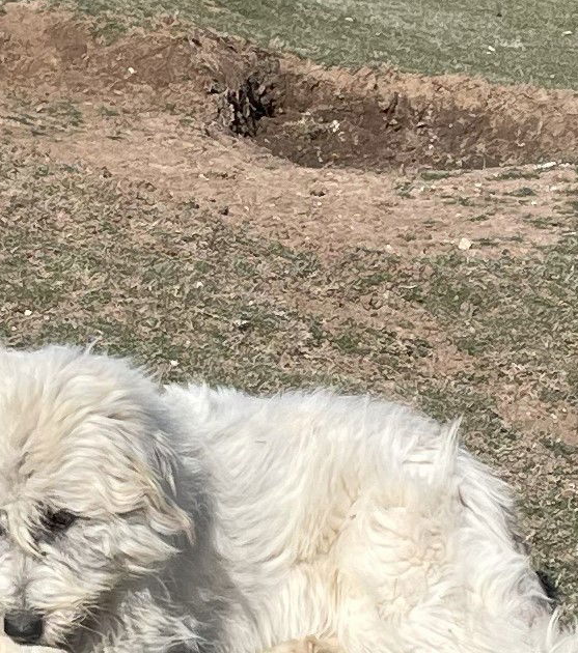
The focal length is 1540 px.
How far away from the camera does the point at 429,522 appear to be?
159 inches

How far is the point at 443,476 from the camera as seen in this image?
4143 mm

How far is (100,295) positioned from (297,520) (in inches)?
113

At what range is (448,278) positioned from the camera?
760 centimetres

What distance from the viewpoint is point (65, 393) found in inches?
139

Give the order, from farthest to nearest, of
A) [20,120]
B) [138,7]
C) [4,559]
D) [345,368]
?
[138,7]
[20,120]
[345,368]
[4,559]

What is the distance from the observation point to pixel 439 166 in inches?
403

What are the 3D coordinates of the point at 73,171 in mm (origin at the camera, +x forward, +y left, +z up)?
(8102, 1135, 815)

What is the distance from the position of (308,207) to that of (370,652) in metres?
4.61

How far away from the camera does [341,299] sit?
722 cm

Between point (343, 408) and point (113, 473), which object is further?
point (343, 408)

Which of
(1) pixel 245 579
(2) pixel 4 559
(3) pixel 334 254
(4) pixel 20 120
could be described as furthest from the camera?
(4) pixel 20 120

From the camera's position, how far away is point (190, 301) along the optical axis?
22.5 feet

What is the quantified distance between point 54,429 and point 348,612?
1.07 metres

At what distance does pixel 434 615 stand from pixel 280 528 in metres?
0.47

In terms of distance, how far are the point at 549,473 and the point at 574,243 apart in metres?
2.85

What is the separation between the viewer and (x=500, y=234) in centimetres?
838

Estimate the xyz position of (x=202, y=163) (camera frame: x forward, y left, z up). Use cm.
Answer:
(890, 50, 94)

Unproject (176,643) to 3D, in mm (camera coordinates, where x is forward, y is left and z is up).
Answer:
(3890, 283, -800)

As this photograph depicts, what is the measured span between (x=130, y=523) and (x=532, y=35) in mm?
11856

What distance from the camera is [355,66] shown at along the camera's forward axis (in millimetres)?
11717

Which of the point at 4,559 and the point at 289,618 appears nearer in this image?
the point at 4,559
